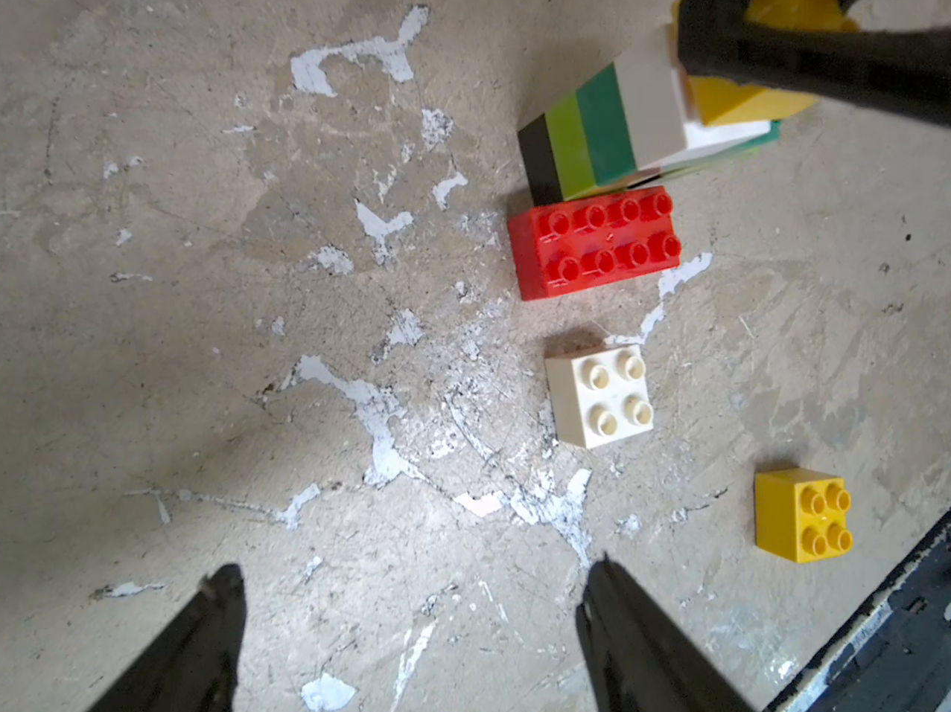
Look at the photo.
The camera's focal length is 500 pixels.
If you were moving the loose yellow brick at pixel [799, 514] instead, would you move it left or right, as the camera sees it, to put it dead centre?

Left

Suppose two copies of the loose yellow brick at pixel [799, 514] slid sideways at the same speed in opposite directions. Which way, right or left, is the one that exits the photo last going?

Left

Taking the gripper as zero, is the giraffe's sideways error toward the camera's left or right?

Right

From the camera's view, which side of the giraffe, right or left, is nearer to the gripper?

Left

